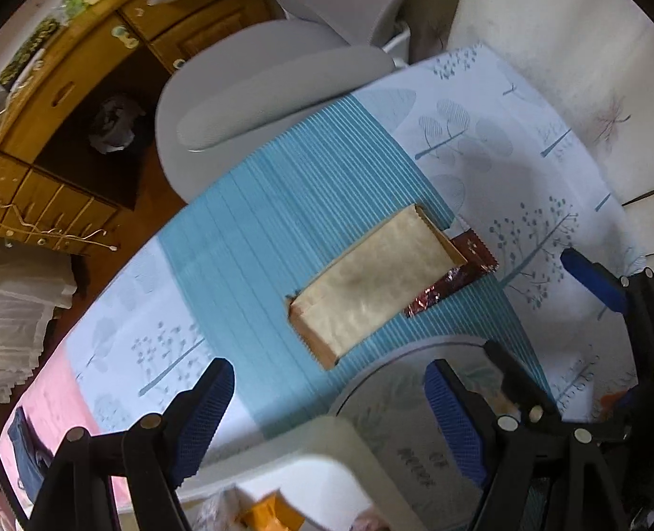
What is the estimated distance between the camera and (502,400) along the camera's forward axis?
0.188 m

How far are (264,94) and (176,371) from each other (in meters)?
0.265

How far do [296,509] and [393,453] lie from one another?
0.348 ft

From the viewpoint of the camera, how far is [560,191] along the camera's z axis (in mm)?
209

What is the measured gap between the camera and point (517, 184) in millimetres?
214

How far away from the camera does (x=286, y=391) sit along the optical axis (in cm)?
21.0

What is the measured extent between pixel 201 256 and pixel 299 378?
0.430 ft

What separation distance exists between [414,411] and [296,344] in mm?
105

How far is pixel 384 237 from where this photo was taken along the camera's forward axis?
0.191 metres

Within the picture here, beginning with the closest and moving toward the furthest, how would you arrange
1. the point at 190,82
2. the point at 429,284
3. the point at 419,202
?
the point at 429,284 < the point at 419,202 < the point at 190,82

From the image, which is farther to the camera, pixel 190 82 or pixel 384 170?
pixel 190 82

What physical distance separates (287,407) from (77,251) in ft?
4.198

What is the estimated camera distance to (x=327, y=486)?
19.2cm

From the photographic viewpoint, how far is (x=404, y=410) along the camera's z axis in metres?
0.198

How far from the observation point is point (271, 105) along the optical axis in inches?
9.26

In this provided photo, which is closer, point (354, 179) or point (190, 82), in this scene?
point (354, 179)

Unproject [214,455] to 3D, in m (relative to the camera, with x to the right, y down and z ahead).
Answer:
(-0.102, 0.170, 0.208)

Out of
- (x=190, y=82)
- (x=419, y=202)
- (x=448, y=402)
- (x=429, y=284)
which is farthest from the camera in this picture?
(x=190, y=82)

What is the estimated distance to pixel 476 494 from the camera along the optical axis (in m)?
0.175

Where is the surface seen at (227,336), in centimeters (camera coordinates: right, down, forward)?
(-8.0, 5.7, 22.2)

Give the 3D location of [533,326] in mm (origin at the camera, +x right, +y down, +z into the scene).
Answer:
(172, 48, 195)

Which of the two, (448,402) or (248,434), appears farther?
(248,434)

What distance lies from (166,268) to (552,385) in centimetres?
36.5
